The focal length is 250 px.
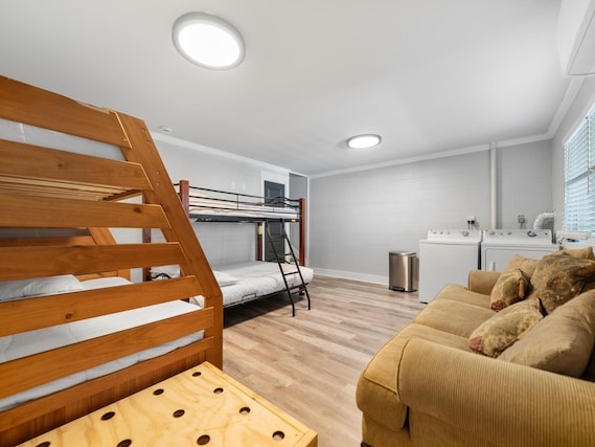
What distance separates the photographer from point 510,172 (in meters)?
3.59

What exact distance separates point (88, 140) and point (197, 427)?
108 centimetres

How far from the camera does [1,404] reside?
689 mm

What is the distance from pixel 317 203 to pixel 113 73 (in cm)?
415

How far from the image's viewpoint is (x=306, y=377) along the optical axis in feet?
6.03

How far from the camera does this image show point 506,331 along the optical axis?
1154 mm

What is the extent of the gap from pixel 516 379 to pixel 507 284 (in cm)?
132

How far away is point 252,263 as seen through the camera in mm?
4346

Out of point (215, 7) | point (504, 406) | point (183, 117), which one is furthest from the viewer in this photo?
point (183, 117)

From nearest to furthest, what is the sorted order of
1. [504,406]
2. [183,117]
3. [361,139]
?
[504,406], [183,117], [361,139]

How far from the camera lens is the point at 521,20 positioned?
1.50 meters

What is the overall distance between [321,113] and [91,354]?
2.65 metres

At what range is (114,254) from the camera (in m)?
0.91

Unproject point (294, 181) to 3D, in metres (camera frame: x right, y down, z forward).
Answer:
(-0.09, -1.01, 6.14)

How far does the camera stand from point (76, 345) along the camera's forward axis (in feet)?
2.64

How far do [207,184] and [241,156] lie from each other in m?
0.79

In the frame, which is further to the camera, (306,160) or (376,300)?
(306,160)

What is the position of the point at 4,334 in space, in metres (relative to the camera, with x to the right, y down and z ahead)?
(-0.82, 0.31, 0.69)

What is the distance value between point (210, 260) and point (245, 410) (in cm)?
341

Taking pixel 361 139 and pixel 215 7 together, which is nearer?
pixel 215 7

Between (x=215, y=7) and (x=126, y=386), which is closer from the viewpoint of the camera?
(x=126, y=386)

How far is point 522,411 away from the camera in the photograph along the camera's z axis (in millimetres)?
691

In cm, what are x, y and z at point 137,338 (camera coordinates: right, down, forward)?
(-60, 43, 93)
